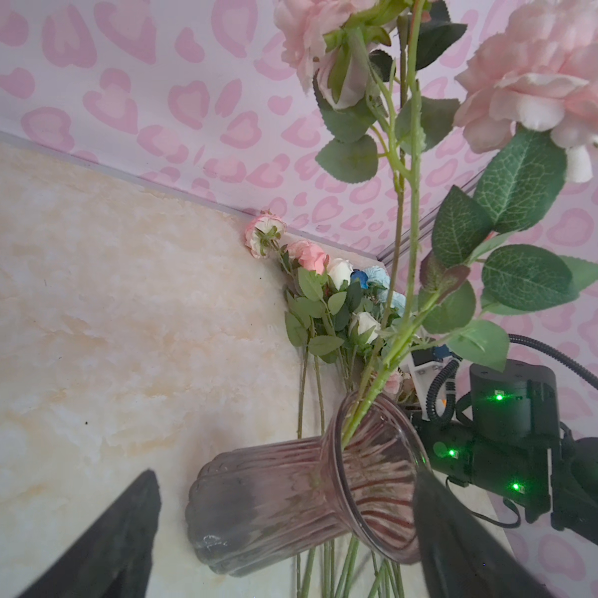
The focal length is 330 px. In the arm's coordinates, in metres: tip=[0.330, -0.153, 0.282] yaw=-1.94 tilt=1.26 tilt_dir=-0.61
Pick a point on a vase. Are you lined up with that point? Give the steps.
Vase: at (281, 497)
Where the gripper would land if lowered straight down: (67, 570)
Gap right in the picture ≈ 0.106 m
Gap up in the picture ≈ 0.038 m
Picture right, in the arm's axes = (cos(yaw), sin(yaw)) = (cos(-1.94), sin(-1.94)) = (-0.361, -0.933)
Picture up, in the arm's axes = (-sin(yaw), cos(yaw)) = (0.933, -0.361)
Move = gap right · picture right + gap up · picture up = 0.106 · (-0.361, -0.933) + 0.038 · (0.933, -0.361) = (-0.003, -0.113) m
Goal = tip + move = (0.330, -0.153) + (-0.003, -0.113) = (0.327, -0.266) m
Length of the move = √((-0.003)² + (-0.113)²) = 0.113 m
Lined up (within 0.02 m)? 0.113 ≥ 0.02, so no
